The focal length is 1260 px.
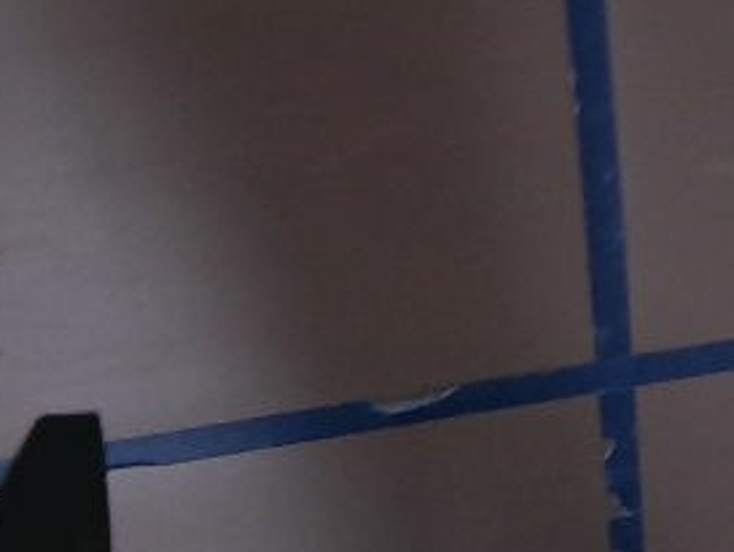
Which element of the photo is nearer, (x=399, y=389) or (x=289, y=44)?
(x=289, y=44)

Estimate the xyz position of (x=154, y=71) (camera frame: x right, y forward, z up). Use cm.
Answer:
(-4.8, 28.2, 4.6)

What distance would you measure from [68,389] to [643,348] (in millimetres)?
146

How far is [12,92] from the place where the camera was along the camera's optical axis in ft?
0.924

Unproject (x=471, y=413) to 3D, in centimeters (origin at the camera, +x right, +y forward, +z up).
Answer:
(2.7, 33.2, -3.5)

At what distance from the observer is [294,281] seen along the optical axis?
12.20 inches

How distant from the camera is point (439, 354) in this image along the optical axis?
0.323 meters

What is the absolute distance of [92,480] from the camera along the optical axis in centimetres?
14.1

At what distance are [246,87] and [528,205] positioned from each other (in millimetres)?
75

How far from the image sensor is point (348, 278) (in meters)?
0.311

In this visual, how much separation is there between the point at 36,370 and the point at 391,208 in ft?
0.314

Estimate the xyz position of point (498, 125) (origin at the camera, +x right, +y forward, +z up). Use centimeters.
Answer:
(3.1, 29.6, 3.6)

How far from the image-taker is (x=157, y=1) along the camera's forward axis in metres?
0.275

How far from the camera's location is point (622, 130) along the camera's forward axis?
300mm

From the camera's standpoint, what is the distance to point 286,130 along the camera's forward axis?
0.292m

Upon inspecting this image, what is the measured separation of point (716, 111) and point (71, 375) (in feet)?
0.558

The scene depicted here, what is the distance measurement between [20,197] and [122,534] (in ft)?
0.320

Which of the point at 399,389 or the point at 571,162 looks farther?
the point at 399,389

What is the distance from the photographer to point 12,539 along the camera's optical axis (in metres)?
0.119

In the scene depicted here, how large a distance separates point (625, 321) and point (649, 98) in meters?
0.060
